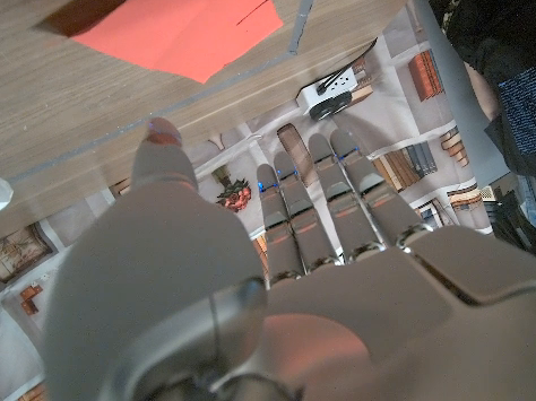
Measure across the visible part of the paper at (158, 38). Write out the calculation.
True span ≈ 18.1 cm
Endpoints: (74, 38), (262, 38)
Span in the image = 262 − 74 = 188 px
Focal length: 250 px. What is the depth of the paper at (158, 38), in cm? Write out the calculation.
Depth = focal length × true span / span in the image = 250 × 18.1 / 188 = 24.1 cm
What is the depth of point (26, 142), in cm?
27.5
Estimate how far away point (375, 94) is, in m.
0.67
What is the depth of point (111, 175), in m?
0.52
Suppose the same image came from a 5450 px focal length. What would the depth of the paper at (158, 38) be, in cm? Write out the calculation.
Depth = focal length × true span / span in the image = 5450 × 18.1 / 188 = 524.7 cm
